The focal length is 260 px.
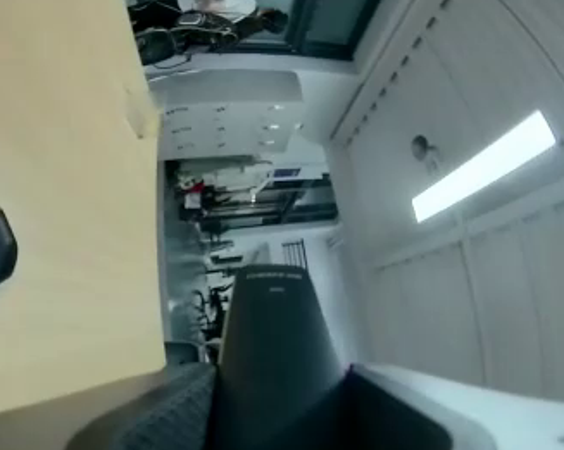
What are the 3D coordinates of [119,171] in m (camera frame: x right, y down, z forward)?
(-0.411, -0.141, 0.599)

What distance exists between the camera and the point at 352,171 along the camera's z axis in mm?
3542

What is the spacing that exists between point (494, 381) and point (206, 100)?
3256 mm

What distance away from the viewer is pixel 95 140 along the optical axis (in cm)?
46.3

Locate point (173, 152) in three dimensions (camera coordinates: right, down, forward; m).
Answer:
(-1.148, -0.781, 2.622)

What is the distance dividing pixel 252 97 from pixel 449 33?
1780 mm

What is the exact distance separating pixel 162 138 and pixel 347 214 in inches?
92.66

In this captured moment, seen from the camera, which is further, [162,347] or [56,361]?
[162,347]

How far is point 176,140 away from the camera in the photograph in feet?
8.009

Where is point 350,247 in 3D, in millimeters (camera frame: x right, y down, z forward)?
(868, 276, 3210)

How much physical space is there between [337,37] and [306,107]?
87.2cm

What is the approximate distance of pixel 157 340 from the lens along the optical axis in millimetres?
721

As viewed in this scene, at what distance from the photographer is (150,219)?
862 millimetres

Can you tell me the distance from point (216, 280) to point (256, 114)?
4.288 m

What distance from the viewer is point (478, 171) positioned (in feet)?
4.385

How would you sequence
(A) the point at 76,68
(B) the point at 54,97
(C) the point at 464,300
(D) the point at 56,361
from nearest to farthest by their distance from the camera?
(D) the point at 56,361 → (B) the point at 54,97 → (A) the point at 76,68 → (C) the point at 464,300

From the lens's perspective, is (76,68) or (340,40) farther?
(340,40)

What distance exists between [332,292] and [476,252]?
3.904m

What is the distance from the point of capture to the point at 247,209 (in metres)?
5.142

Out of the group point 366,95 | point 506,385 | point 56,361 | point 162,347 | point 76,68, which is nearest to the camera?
point 56,361

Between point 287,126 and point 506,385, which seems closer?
point 506,385

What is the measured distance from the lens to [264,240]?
545.6cm

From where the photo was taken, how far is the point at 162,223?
10.036 ft
